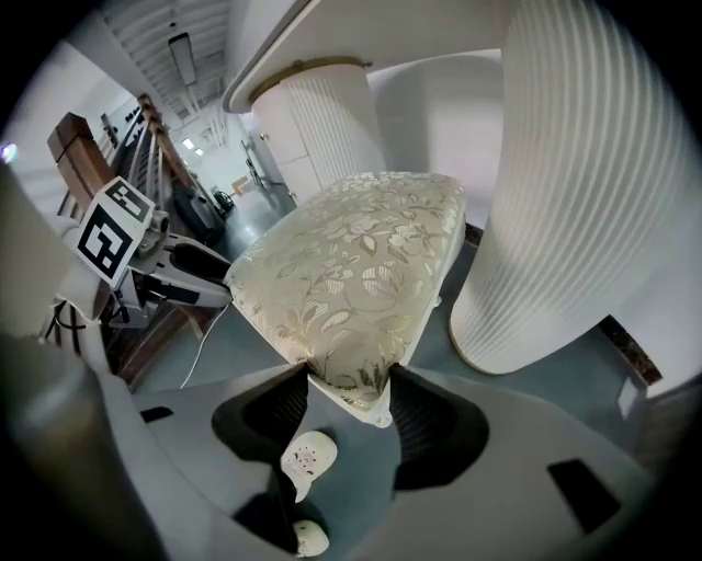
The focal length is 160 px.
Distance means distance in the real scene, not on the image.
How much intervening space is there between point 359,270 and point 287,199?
2.025 m

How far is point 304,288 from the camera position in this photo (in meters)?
0.118

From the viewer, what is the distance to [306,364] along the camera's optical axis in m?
0.094

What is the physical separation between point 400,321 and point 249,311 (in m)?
0.116

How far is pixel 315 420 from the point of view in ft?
1.272

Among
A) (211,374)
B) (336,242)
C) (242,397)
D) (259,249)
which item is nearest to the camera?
(242,397)

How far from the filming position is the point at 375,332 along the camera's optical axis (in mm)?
96

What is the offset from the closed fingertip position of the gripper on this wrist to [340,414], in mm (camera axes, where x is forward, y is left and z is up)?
(277, 20, -314)

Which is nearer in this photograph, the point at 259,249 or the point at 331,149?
the point at 259,249

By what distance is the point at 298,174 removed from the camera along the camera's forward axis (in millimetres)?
461

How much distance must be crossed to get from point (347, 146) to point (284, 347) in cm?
55.5

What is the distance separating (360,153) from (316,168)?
265mm

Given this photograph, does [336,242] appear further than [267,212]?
No

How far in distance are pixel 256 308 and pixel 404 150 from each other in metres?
0.917

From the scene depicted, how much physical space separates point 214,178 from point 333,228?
5.428m

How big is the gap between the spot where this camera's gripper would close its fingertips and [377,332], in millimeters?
34

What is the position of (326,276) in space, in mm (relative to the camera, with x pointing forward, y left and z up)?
(119, 17, 3)

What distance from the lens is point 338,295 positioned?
4.35 inches

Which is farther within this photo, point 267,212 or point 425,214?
point 267,212

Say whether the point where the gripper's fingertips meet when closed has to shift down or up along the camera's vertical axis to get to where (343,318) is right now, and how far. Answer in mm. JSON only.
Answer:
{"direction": "up", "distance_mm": 30}

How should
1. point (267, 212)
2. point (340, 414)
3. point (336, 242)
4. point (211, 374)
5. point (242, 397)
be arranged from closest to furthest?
point (242, 397)
point (336, 242)
point (340, 414)
point (211, 374)
point (267, 212)

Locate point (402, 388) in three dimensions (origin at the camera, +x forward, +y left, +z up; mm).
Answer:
(72, -26, -53)

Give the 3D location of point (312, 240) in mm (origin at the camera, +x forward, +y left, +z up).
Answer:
(141, 34, 36)

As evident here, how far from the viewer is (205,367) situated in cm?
54.9

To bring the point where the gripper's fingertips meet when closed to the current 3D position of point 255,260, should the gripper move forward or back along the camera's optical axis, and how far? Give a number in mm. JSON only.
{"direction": "forward", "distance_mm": 51}

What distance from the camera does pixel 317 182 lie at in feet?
1.555

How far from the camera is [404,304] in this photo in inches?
4.08
